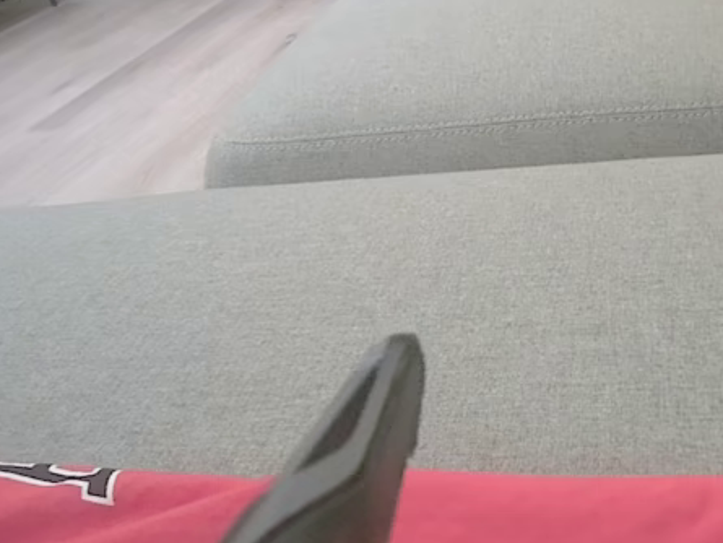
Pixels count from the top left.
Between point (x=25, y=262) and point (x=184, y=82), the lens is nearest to point (x=25, y=262).
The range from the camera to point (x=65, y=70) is 2408 mm.
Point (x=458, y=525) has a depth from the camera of 227 mm.
